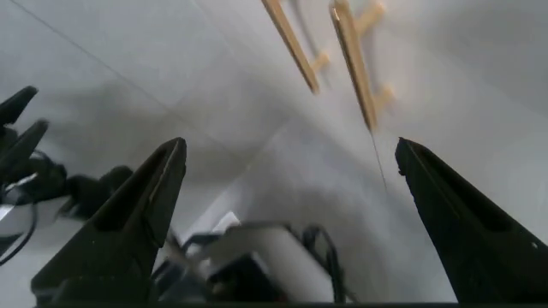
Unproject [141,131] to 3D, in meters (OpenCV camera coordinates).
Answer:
(-0.346, -0.058, 0.737)

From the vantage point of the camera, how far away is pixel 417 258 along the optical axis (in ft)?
2.150

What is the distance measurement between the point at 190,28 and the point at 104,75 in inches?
8.38

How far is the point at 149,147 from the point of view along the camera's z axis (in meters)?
0.783

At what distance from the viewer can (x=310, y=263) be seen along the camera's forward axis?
1.894 ft

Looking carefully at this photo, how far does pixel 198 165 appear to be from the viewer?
0.921m

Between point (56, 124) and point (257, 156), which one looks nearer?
point (56, 124)

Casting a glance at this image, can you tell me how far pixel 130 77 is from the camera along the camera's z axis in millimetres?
633

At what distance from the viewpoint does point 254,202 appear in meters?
0.955

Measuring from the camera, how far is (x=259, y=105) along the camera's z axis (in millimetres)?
894

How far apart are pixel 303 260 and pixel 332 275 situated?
64 mm

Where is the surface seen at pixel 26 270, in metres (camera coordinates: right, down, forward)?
(-0.644, 0.308, 0.726)

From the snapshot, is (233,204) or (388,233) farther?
(233,204)

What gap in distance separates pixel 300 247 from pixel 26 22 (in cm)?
65.3

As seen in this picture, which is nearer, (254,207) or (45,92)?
(45,92)

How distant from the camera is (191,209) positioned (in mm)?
1022

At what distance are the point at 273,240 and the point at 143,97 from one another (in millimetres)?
463
